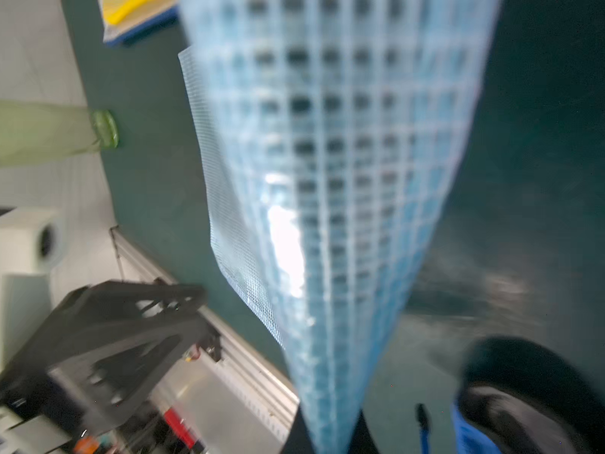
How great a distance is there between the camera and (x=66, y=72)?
48.3cm

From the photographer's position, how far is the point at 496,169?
0.463ft

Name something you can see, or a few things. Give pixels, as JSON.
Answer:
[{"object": "document bag", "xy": [345, 157]}]

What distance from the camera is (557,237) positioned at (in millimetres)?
132

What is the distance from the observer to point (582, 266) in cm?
12.9

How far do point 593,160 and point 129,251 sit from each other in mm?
728

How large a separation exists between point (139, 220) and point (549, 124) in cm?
59.0

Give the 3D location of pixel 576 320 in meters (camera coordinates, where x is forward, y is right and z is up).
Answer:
(0.137, 0.158, -0.050)

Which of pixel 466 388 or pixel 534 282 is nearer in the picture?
pixel 534 282

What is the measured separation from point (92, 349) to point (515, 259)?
0.822 ft

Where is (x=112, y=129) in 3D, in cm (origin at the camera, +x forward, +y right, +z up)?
(45.4, -32.2, 15.5)

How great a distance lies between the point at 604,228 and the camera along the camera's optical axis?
4.72 inches

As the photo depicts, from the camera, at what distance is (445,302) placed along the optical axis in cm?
18.2

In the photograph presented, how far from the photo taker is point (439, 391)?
0.672ft

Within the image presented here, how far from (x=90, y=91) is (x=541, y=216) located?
2.162ft

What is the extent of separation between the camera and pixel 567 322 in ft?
0.46

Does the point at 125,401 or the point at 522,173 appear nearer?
the point at 522,173

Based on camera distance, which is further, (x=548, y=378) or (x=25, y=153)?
(x=25, y=153)
